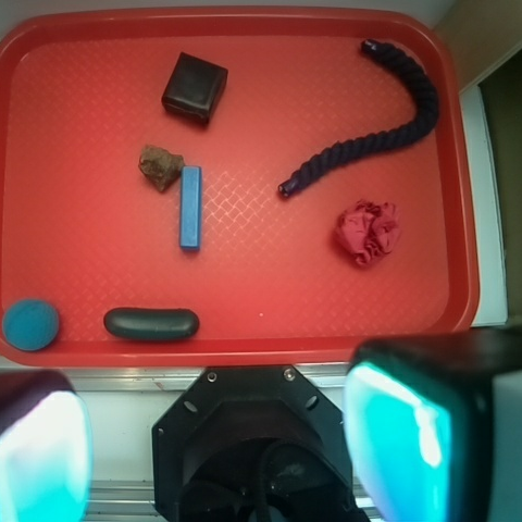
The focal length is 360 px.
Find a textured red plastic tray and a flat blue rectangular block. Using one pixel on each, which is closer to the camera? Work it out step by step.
Textured red plastic tray: at (84, 129), depth ≈ 31.6 cm
Flat blue rectangular block: at (190, 208), depth ≈ 28.4 cm
Depths: 28.4 < 31.6
Closer: flat blue rectangular block
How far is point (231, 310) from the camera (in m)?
0.303
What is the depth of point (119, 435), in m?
0.293
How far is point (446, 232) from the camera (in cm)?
31.4
